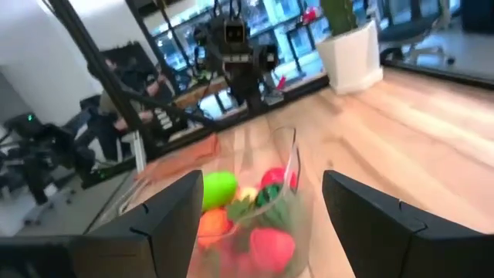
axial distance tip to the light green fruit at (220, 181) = 0.198 m
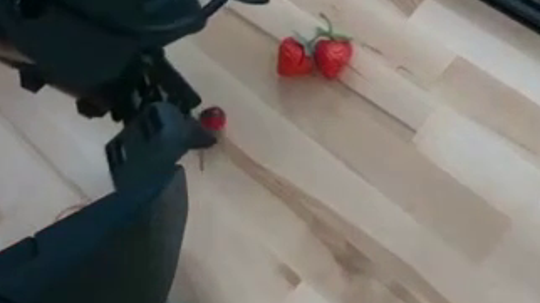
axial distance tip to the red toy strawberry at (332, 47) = 0.341 m
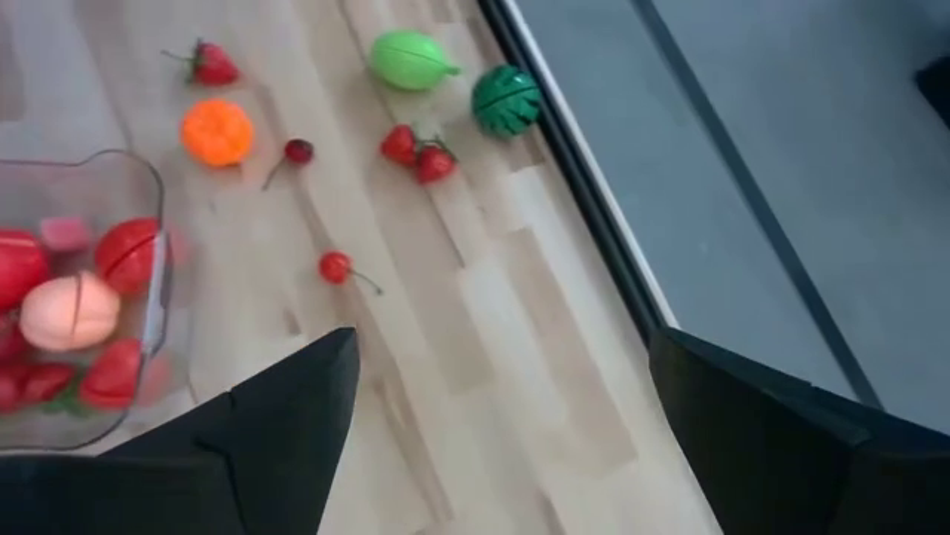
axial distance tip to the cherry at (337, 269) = 0.263 m
